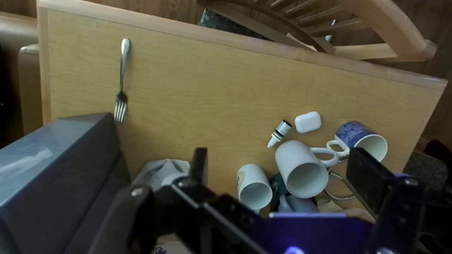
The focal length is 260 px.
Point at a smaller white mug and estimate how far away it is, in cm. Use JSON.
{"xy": [251, 176], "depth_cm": 59.0}
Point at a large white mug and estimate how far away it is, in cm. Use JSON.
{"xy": [295, 160], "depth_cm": 52.6}
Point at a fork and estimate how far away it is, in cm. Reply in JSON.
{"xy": [122, 73], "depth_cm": 51.0}
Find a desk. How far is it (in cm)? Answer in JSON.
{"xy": [198, 91], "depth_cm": 54.6}
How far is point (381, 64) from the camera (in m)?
0.664
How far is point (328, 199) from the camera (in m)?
0.707
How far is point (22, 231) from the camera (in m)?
0.270
